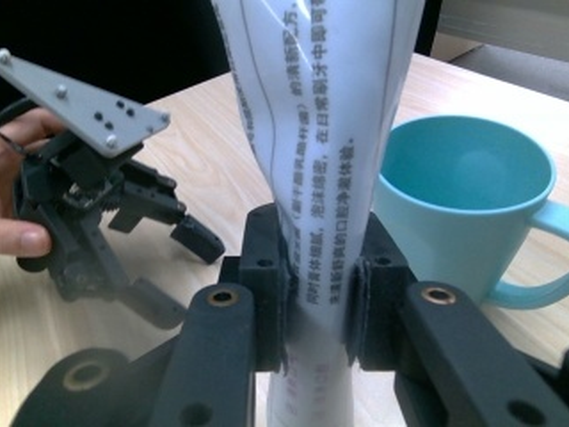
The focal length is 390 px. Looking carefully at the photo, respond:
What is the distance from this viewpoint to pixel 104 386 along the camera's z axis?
2.11 inches

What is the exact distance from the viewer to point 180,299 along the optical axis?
282 mm

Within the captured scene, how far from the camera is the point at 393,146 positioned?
0.236 metres

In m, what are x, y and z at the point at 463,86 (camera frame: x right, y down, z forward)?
(0.211, -0.150, 0.459)

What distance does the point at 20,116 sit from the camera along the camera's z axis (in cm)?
21.3

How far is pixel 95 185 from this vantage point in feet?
0.779

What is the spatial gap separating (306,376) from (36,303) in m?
0.291

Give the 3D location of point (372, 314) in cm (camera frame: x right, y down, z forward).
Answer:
(1.8, 2.0, 7.9)

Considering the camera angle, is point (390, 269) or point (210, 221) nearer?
point (390, 269)

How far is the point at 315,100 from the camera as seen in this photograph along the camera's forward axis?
0.200 ft

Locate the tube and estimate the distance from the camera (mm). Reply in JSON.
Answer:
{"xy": [324, 134], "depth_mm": 64}

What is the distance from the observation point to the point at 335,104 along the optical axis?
0.061 meters

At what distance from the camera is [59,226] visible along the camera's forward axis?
0.695 ft

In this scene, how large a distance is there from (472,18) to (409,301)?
72.02 inches

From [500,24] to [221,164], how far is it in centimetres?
152.8

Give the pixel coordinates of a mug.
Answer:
[468,205]

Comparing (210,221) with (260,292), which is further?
(210,221)

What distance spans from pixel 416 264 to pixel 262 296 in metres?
0.154
